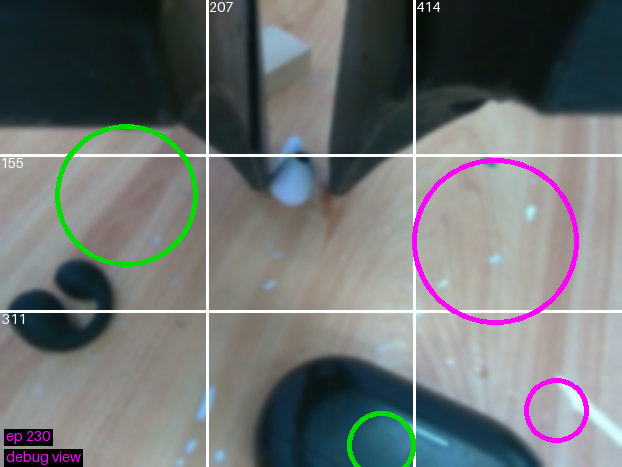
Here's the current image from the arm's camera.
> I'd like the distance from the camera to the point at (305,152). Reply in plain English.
From the viewpoint of this photo, the point at (305,152) is 14.8 cm away.
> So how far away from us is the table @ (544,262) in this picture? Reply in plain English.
From where the picture was taken, the table @ (544,262) is about 14.2 cm away.
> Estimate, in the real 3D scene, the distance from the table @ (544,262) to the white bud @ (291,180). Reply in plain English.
distance from the table @ (544,262) to the white bud @ (291,180) is roughly 8.8 cm
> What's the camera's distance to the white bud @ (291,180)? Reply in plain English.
Along the camera's viewing axis, the white bud @ (291,180) is 14.3 cm out.
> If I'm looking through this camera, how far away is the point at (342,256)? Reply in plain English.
The point at (342,256) lies at roughly 13.7 cm from the camera.
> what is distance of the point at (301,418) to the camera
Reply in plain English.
From the lens, the point at (301,418) is about 8.8 cm away.
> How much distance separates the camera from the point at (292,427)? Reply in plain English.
The distance between the lens and the point at (292,427) is 8.7 cm.
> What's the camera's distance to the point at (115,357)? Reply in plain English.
The point at (115,357) appears at a camera distance of 11.2 cm.
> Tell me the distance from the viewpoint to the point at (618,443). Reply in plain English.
The point at (618,443) has a depth from the camera of 11.3 cm.
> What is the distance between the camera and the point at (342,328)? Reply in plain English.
Measured from the camera, the point at (342,328) is 12.3 cm away.
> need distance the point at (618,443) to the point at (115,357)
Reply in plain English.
distance from the point at (618,443) to the point at (115,357) is roughly 13.6 cm
